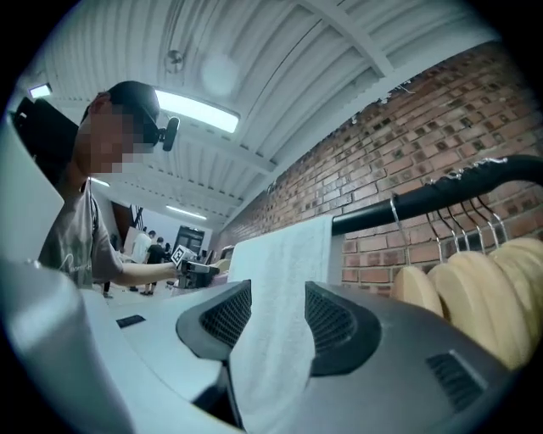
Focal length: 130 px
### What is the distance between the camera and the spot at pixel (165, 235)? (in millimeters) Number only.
4225

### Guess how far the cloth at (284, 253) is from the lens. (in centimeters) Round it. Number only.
21

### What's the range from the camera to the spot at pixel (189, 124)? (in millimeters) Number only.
1229

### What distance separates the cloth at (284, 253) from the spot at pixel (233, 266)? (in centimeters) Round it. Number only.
29

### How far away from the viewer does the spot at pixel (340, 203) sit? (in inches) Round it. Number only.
25

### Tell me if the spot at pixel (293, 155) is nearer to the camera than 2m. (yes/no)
yes

